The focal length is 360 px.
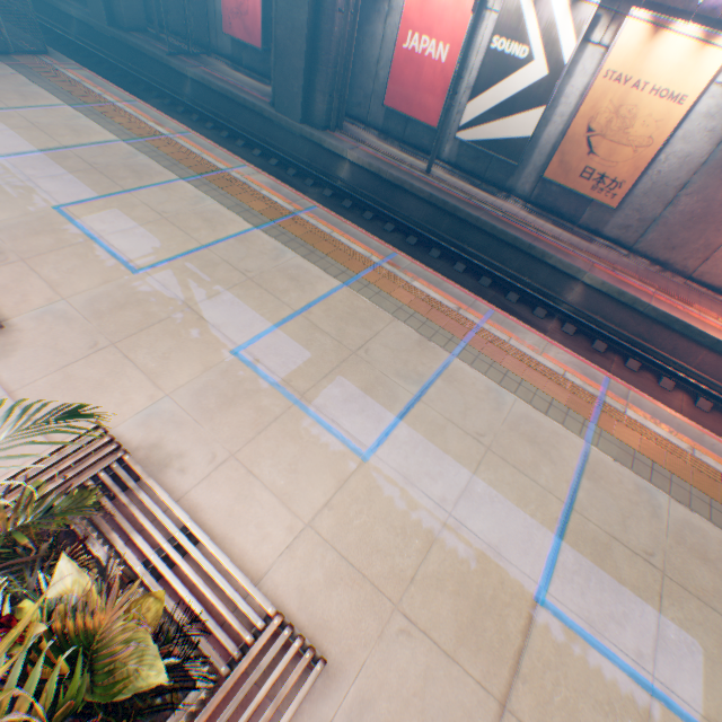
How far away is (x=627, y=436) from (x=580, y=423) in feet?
3.27

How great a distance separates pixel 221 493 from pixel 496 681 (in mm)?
4047

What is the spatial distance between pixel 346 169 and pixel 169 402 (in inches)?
503

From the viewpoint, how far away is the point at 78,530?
3580 mm

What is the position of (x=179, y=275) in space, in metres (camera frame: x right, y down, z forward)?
(-3.83, -1.80, 7.64)

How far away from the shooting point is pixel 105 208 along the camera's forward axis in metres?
8.67

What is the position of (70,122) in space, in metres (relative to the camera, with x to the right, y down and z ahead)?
(-9.02, -7.41, 11.21)

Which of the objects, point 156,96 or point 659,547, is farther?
point 156,96

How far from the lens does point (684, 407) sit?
1009 cm

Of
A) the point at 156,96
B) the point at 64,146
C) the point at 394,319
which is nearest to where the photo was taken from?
the point at 394,319

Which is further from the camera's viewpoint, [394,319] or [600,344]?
[600,344]

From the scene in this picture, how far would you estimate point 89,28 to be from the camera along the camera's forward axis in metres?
20.1

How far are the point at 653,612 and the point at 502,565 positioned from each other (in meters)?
2.22

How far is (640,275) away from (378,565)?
1313 cm

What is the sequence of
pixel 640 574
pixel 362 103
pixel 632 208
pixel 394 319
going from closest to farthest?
1. pixel 640 574
2. pixel 394 319
3. pixel 632 208
4. pixel 362 103

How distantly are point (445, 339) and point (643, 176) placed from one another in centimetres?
983

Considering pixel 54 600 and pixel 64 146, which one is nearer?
pixel 54 600

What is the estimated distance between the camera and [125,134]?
11.5 metres

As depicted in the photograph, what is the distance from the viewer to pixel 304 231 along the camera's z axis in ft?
32.1

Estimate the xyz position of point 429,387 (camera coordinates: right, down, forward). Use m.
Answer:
(1.32, 0.51, 6.98)

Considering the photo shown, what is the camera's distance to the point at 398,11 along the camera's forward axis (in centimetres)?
1338

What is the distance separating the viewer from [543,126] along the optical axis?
12.6 meters

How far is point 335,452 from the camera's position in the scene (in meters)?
5.68
